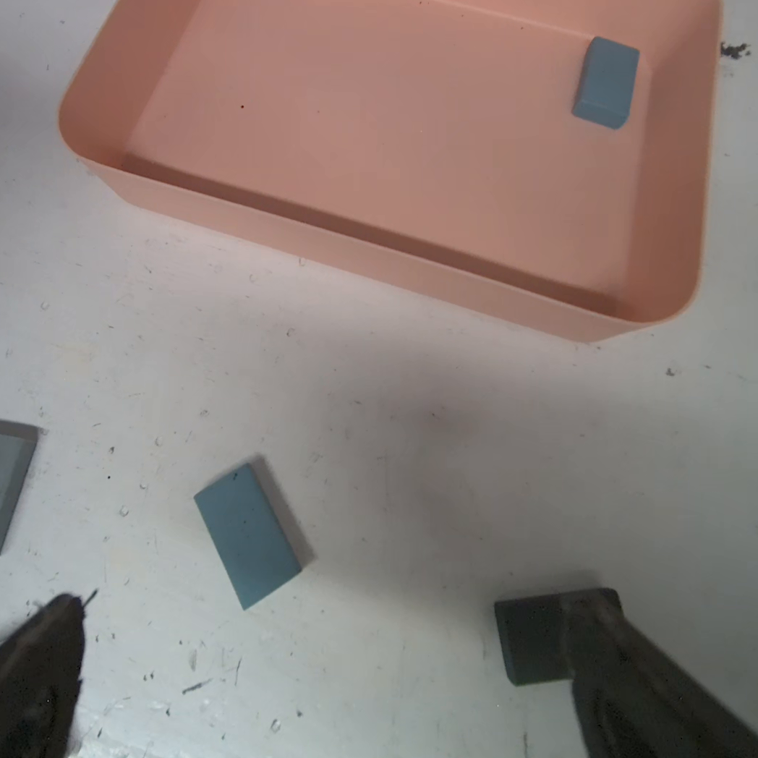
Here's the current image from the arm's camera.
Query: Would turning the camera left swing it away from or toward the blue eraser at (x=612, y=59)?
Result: Away from.
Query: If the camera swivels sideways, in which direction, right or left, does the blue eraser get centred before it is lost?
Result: Right.
